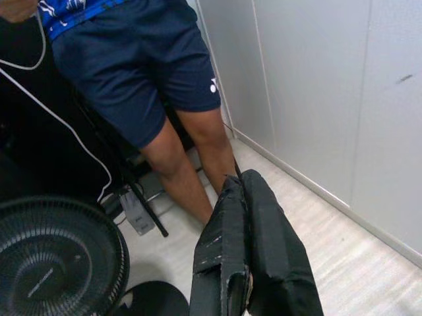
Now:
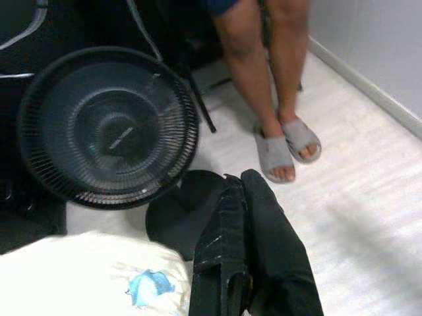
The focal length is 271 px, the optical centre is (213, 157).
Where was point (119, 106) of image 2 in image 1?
[39, 250]
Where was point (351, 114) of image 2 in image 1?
[292, 202]
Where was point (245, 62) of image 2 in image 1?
[174, 179]
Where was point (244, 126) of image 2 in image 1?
[195, 227]
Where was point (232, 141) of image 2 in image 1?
[183, 244]
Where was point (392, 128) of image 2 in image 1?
[329, 213]
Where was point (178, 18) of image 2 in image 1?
[117, 140]
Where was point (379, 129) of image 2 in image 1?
[318, 215]
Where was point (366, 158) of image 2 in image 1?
[311, 247]
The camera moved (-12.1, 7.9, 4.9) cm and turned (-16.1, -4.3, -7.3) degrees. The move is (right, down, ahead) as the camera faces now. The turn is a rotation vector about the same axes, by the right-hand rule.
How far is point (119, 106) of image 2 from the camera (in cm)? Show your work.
Match in image 1: (39, 250)
Lens distortion: small
Corrected for the turn = (39, 250) rotated by (16.1, 4.3, 7.3) degrees = (68, 149)
Disparity in x = 68 - 119 = -51 px
Pixels from centre = 68 - 213 = -145 px
Depth = (focal length * move right - pixels from centre * move ahead) / disparity = (271 * (-12.1) - (-145) * 4.9) / (-51) = (-3279.1 - (-710.5)) / (-51) = -2568.6 / (-51) = 50.4 cm
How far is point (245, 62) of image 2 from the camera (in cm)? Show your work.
Match in image 1: (174, 179)
Lens distortion: small
Corrected for the turn = (174, 179) rotated by (16.1, 4.3, 7.3) degrees = (197, 98)
Disparity in x = 197 - 245 = -48 px
Pixels from centre = 197 - 213 = -16 px
Depth = (focal length * move right - pixels from centre * move ahead) / disparity = (271 * (-12.1) - (-16) * 4.9) / (-48) = (-3279.1 - (-78.4)) / (-48) = -3200.7 / (-48) = 66.7 cm
